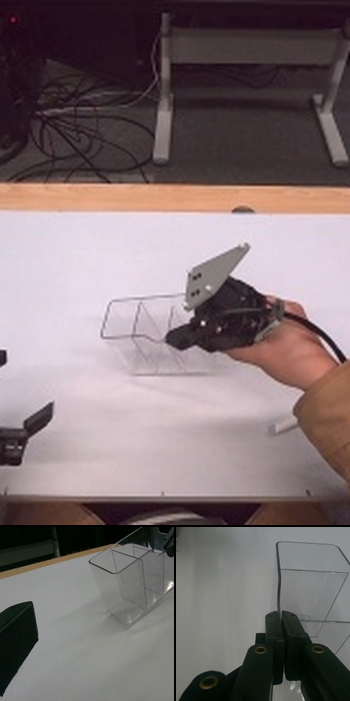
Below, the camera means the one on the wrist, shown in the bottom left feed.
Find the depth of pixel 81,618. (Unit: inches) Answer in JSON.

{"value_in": 11.5}

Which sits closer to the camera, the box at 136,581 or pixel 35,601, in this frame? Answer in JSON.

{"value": "box at 136,581"}

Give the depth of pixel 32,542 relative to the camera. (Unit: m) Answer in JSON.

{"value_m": 1.726}

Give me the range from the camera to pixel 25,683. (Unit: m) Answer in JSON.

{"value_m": 0.200}

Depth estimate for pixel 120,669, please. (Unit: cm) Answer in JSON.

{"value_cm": 20.5}

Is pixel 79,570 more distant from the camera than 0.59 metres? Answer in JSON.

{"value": false}

